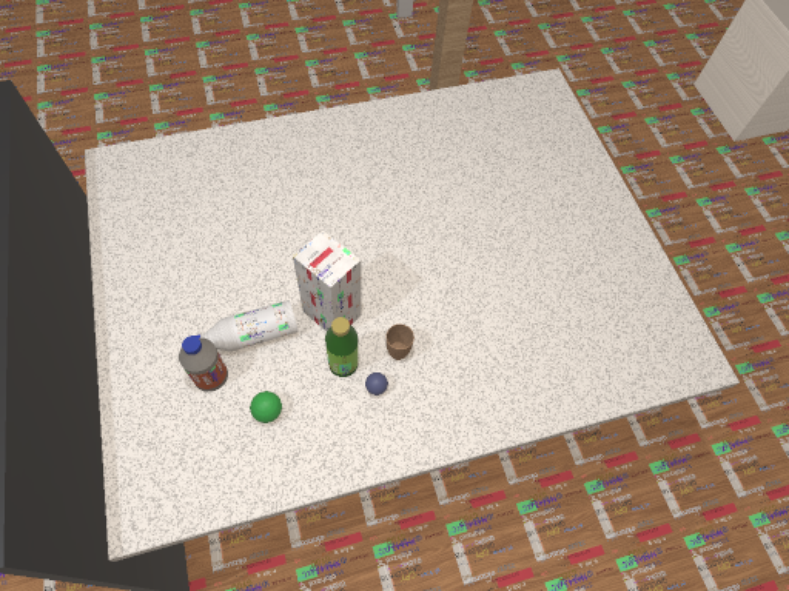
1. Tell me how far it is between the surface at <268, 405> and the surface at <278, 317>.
16.8 centimetres
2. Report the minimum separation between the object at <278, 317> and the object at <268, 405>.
9.9 centimetres
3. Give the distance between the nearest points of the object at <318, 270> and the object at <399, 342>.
8.0 centimetres
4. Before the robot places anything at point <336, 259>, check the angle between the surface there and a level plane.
0°
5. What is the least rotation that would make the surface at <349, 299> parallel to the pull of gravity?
0°
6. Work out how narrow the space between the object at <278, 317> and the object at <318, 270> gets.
2.1 centimetres
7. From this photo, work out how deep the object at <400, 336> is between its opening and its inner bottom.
6.6 centimetres
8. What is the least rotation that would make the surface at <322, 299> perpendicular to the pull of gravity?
90°
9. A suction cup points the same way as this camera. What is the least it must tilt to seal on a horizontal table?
28°
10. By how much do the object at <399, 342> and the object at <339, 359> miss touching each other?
5.4 centimetres
